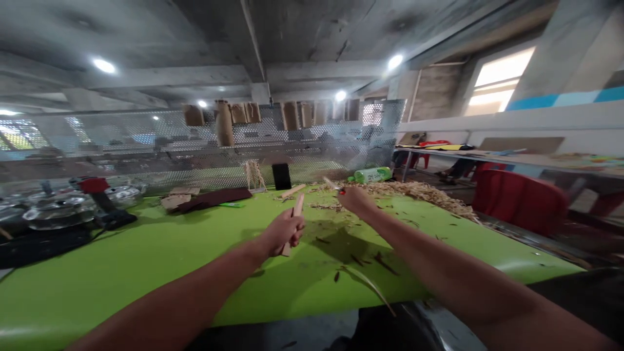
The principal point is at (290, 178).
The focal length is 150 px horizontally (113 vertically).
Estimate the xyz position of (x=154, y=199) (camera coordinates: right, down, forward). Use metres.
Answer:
(-0.687, 0.143, 0.781)

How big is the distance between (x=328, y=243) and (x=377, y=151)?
0.68m

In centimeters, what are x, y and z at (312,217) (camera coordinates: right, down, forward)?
(7.3, 16.9, 50.4)

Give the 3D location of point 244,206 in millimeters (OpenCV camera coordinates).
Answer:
(-185, 151, 629)

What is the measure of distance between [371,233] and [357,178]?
0.47 metres

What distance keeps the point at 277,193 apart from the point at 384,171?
0.55m

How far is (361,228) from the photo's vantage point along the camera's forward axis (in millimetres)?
433

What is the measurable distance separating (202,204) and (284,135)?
6709 mm

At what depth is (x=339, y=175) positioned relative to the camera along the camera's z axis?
914 millimetres

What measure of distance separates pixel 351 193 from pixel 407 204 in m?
0.31

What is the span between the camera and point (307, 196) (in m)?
0.68

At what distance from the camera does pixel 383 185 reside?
706 millimetres

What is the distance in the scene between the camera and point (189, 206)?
60.1 cm

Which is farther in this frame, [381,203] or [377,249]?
[381,203]

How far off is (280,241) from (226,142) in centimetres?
55.4

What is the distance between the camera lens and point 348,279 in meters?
0.28

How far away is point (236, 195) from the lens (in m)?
0.71

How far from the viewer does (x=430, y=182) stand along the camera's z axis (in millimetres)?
3083

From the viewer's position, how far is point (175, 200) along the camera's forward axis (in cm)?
67.8
